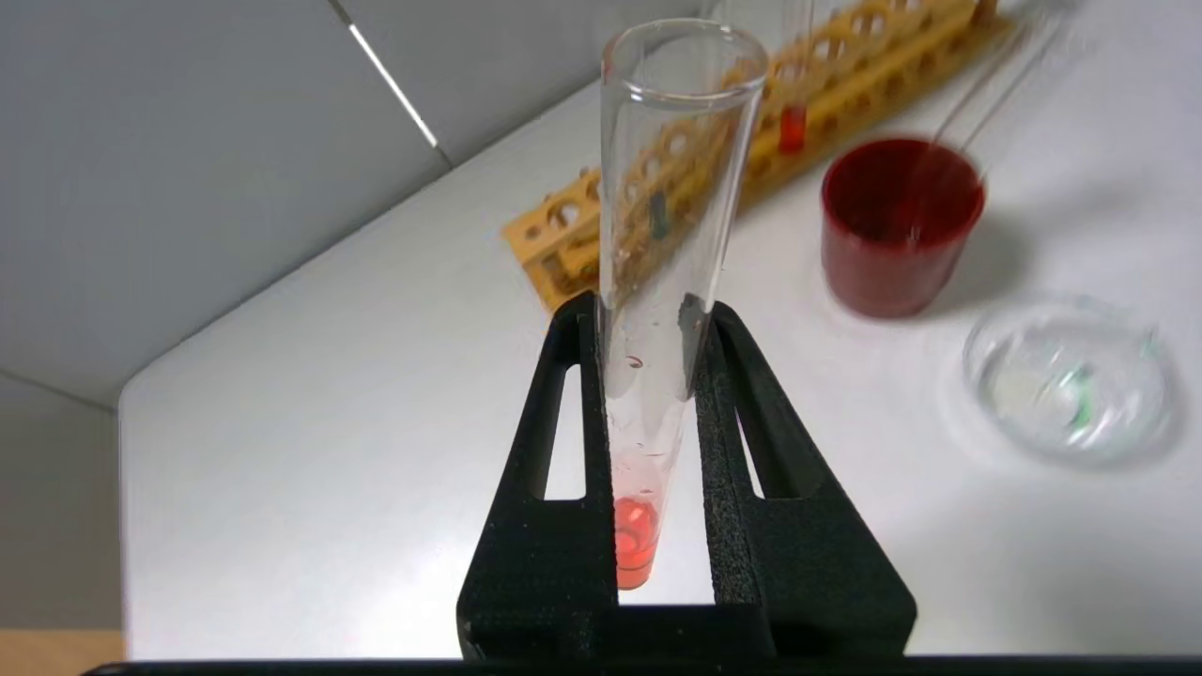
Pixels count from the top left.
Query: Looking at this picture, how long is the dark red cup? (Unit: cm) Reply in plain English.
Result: The estimate for the length of the dark red cup is 10.6 centimeters.
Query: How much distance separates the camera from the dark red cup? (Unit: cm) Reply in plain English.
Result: In this image, the depth of the dark red cup is roughly 37.0 centimeters.
